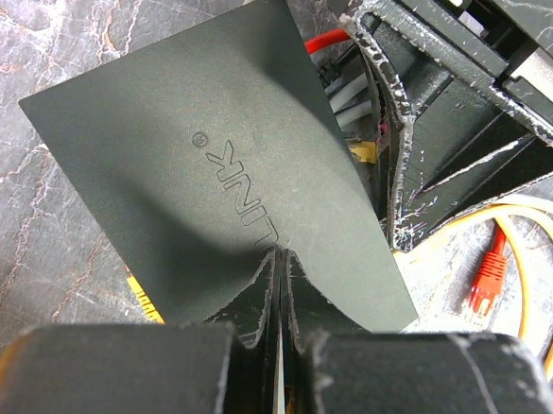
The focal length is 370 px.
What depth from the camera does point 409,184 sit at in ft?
0.47

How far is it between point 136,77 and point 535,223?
0.23 m

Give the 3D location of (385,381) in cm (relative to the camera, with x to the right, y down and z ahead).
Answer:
(0.9, 1.5, 3.0)

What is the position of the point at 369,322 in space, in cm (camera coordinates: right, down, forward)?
(4.2, 5.3, 16.7)

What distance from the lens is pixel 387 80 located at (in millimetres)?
103

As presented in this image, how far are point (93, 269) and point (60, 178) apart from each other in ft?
0.15

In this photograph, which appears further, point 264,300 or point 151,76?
point 151,76

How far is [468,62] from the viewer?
3.85 inches

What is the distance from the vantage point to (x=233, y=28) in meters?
0.14

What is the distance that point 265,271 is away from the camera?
121 millimetres

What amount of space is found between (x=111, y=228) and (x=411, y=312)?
135 millimetres

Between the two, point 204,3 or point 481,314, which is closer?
point 204,3

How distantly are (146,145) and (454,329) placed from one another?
7.64 inches

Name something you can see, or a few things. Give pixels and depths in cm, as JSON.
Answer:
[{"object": "switch", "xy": [214, 175], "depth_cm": 14.1}]

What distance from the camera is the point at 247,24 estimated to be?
13.8 centimetres

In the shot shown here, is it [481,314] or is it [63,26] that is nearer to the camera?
[63,26]

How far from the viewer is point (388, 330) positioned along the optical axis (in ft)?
0.56

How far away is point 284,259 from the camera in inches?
5.53
